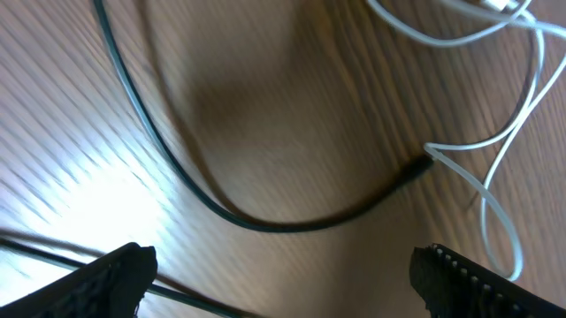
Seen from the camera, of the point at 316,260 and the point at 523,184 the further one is the point at 523,184.
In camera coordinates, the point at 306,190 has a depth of 0.17 metres.
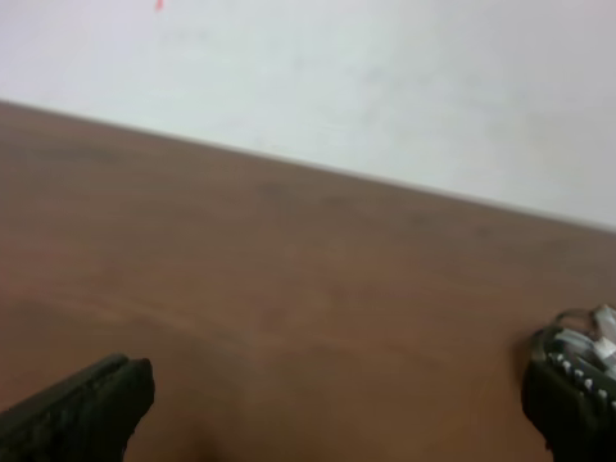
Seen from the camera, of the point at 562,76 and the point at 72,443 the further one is the point at 562,76.
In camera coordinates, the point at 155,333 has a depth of 0.31 metres.
